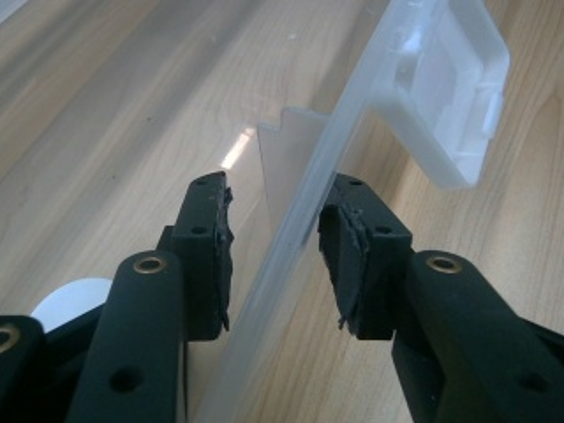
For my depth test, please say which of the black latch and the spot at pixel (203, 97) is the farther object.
Not in this picture
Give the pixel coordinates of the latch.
(492, 113)
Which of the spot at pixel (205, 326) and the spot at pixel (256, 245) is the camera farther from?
The spot at pixel (256, 245)
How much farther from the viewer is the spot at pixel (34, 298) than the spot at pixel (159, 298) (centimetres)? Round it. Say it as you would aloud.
Ten centimetres
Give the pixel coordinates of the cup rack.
Not in the image
